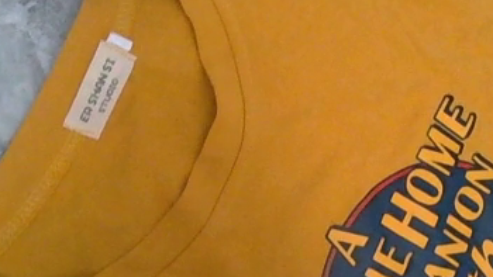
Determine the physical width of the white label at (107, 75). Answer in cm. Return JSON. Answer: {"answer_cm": 1.6}
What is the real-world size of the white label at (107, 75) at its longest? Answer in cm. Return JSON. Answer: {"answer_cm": 4.0}
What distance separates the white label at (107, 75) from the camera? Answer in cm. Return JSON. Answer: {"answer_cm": 23.8}
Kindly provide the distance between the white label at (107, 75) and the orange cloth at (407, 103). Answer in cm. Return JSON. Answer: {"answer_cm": 16.0}
